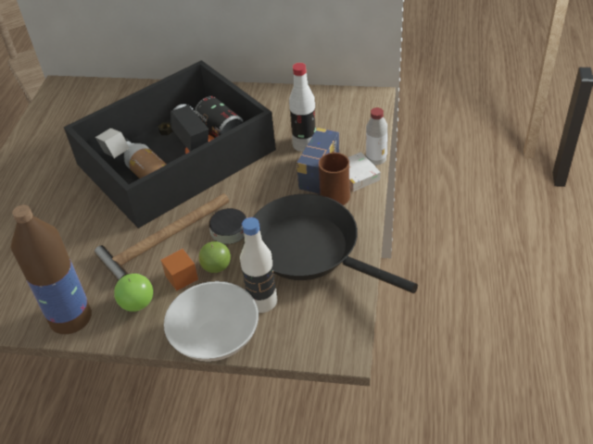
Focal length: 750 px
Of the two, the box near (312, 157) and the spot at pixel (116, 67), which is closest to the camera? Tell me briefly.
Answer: I'd say the box near (312, 157).
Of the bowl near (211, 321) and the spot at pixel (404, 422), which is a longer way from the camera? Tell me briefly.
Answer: The more distant is the spot at pixel (404, 422).
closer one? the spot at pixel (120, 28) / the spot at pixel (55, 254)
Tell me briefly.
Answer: The spot at pixel (55, 254) is the nearer one.
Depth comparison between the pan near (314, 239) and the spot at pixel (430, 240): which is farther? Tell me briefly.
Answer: The spot at pixel (430, 240) is further.
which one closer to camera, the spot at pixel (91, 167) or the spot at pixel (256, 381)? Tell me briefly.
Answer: Going with the spot at pixel (91, 167).
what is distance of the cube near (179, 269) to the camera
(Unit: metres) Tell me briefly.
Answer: Estimated at 1.54 m.
